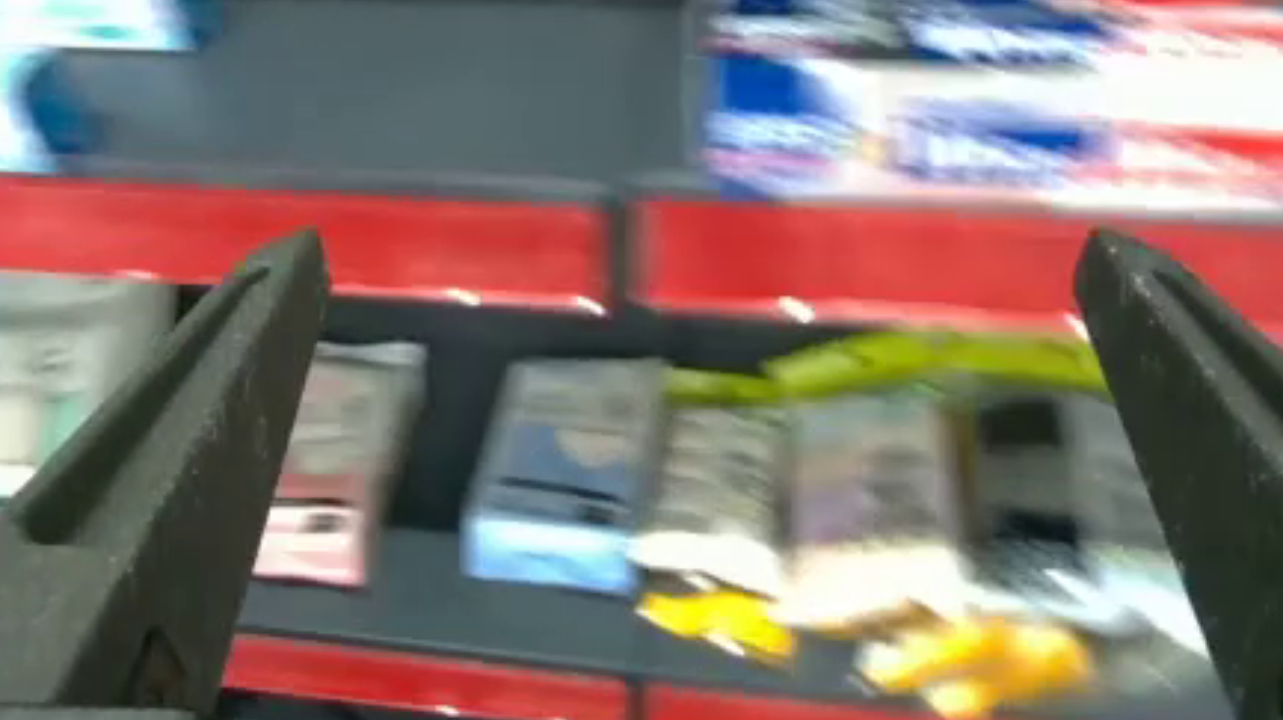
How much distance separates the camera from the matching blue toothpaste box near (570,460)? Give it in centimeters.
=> Roughly 70.9 cm
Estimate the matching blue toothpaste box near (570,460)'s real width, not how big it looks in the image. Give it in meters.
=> Roughly 0.119 m
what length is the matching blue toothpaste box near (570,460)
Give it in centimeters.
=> Roughly 17.4 cm
